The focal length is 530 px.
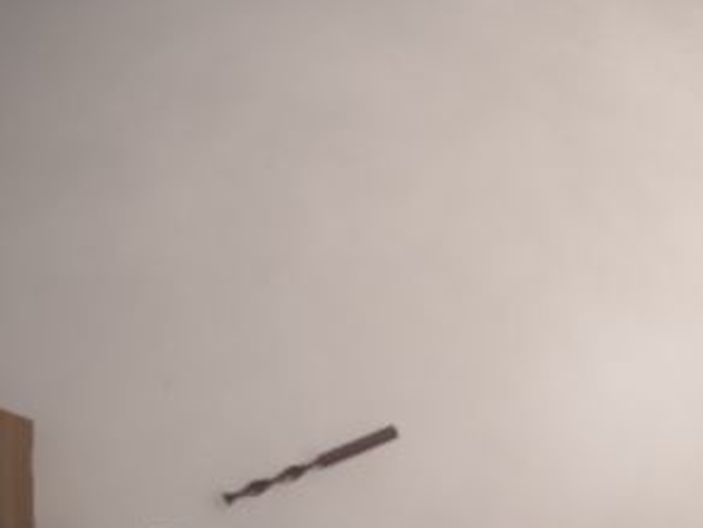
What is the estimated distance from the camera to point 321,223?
0.672 feet

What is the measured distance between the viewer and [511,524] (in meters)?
0.156

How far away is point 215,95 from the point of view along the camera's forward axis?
23.5cm

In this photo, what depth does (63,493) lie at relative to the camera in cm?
15.6

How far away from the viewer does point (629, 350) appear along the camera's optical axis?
0.185m

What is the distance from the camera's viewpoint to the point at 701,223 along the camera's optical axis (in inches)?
8.51

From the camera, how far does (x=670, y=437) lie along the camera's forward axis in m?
0.170

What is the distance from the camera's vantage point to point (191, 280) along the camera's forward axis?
0.632 ft

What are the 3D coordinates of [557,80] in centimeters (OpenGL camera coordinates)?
(10.3, 9.8, -25.0)

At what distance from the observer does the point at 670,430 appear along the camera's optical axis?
0.562 ft
